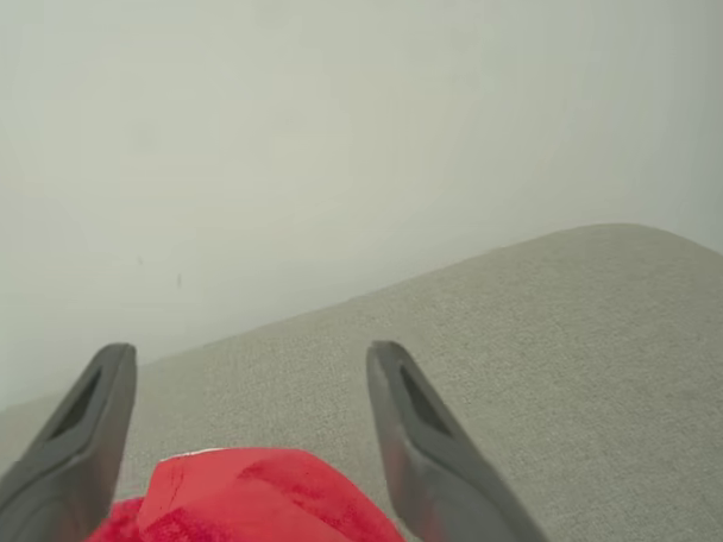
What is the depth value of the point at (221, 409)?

15.6 in

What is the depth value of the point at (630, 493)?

11.4 in

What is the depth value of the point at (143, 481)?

13.4 in

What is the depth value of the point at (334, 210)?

25.2 in

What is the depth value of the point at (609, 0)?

24.4 in

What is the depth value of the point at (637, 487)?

11.5 in

